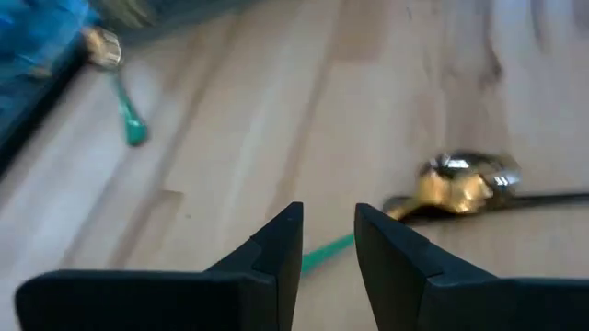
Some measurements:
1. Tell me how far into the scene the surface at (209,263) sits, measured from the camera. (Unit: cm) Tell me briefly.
Maybe 19.8 centimeters.
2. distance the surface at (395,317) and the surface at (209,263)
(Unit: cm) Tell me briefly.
15.6 centimeters or so.
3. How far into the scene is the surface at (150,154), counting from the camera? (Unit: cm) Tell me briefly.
Maybe 26.4 centimeters.
